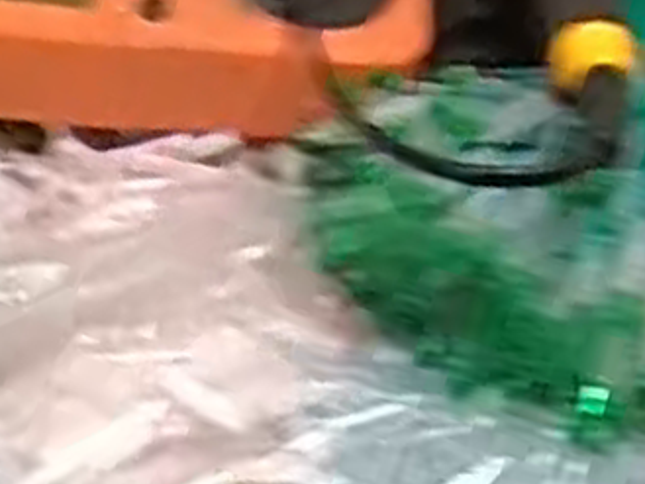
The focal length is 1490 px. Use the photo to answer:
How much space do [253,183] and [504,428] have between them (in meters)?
0.087

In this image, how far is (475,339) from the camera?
364 millimetres

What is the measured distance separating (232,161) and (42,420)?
0.280 ft

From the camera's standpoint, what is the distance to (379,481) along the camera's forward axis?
1.140ft

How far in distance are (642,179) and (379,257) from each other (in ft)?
0.207

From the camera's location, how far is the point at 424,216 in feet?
1.159

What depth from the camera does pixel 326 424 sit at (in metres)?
0.355

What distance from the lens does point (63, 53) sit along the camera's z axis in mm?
366

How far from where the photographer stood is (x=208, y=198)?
14.61 inches

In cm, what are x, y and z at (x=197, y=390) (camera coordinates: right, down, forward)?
(-2.9, 3.5, 34.7)

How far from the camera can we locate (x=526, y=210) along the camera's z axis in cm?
34.8

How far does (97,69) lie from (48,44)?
0.55 inches

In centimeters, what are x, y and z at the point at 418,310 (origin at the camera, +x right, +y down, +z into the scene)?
(2.3, 1.7, 36.5)

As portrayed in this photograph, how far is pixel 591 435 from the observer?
36.2 centimetres

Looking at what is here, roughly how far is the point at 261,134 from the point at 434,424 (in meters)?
0.085

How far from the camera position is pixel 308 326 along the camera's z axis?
367mm

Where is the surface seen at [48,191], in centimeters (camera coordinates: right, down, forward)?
(-7.1, -1.3, 38.3)
